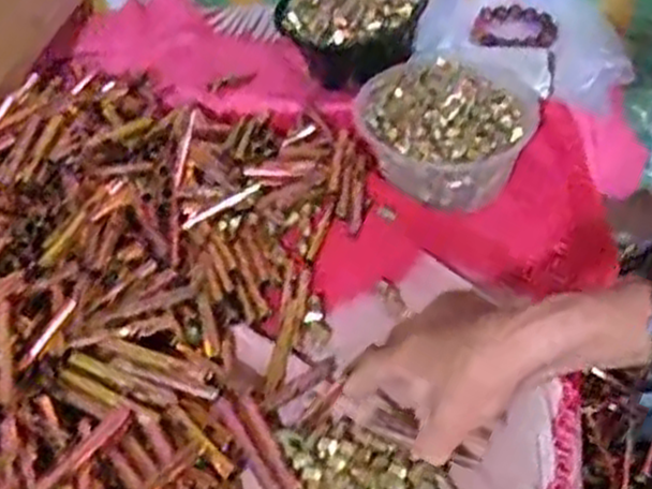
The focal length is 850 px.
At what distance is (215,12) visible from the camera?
1.035 meters

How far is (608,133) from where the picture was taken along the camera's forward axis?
0.997 meters

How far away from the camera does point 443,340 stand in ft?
1.693

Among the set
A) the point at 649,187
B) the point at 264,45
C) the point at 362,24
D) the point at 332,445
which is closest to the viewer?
the point at 332,445

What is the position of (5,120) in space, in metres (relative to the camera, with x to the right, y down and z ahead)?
(-0.276, -0.108, 0.773)

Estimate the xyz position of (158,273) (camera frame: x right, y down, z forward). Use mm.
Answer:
(-134, 24, 710)

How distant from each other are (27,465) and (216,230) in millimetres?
256

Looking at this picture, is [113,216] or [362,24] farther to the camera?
[362,24]

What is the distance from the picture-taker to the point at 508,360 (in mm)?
502

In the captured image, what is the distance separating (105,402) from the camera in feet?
2.096

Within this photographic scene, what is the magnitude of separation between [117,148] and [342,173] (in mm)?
196

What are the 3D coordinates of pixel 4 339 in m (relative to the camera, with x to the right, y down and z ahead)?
(-0.225, 0.067, 0.634)

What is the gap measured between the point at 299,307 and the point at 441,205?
158 mm

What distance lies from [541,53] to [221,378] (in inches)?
18.59

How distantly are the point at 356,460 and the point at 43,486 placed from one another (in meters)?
0.206

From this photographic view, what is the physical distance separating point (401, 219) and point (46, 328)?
304 millimetres

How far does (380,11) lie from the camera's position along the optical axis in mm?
885

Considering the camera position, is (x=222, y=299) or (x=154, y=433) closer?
(x=154, y=433)

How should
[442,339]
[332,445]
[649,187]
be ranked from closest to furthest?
[442,339] < [332,445] < [649,187]

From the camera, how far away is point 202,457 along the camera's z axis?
1.957 ft

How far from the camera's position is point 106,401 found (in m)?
0.640

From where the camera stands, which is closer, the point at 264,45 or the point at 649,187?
the point at 264,45

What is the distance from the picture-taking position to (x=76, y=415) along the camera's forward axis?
2.087 ft
